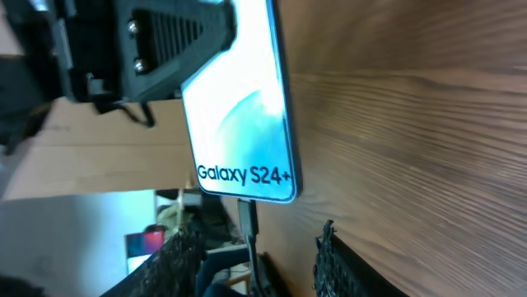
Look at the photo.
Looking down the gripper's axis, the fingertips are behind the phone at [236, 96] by 5.8 cm.
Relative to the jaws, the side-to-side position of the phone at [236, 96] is 1.2 cm to the left.
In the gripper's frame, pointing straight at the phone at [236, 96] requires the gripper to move up.
